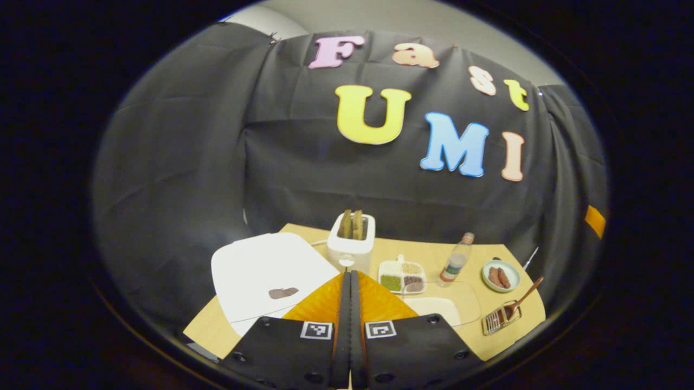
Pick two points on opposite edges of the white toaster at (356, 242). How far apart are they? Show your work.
True size ~ 14.0 cm
Endpoints: (327, 239), (373, 245)
Size in pixels = sqrt((373 - 327)**2 + (245 - 239)**2) = 46 px
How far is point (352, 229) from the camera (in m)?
0.57
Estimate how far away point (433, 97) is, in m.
0.63
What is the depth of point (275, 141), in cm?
79.4
